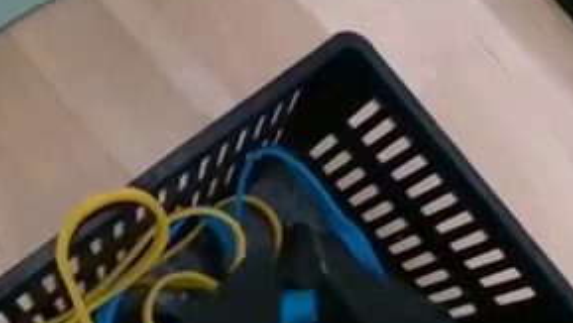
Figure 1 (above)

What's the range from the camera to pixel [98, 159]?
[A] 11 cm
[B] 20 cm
[B] 20 cm
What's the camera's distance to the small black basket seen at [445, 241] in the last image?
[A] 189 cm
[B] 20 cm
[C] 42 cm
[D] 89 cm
[B] 20 cm
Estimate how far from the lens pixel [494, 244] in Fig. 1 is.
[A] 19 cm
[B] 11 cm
[A] 19 cm
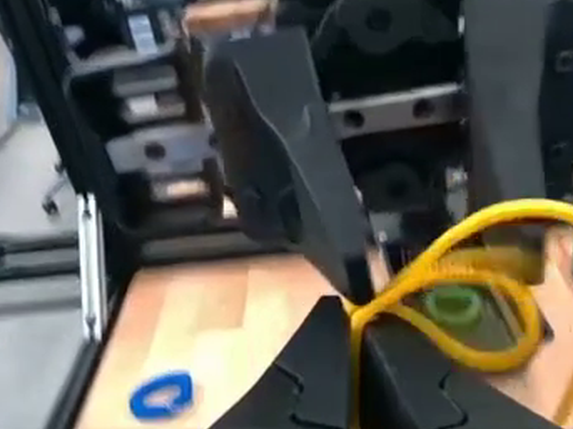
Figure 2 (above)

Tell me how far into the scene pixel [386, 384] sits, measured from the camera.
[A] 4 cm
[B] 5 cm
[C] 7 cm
[C] 7 cm
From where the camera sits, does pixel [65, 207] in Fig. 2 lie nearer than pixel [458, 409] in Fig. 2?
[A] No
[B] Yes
[A] No
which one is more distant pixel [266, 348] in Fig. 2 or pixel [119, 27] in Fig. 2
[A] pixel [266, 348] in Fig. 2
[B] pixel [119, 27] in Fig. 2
[B] pixel [119, 27] in Fig. 2
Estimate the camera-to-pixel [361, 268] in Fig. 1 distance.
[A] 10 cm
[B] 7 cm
[A] 10 cm
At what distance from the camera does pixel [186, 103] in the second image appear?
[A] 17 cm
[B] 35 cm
[A] 17 cm
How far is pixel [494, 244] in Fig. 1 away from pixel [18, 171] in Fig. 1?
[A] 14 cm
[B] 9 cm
[A] 14 cm
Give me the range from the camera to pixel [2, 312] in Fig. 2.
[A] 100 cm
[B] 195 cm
[B] 195 cm
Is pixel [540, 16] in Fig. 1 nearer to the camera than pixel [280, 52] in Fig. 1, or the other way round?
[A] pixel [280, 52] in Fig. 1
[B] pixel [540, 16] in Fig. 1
[A] pixel [280, 52] in Fig. 1
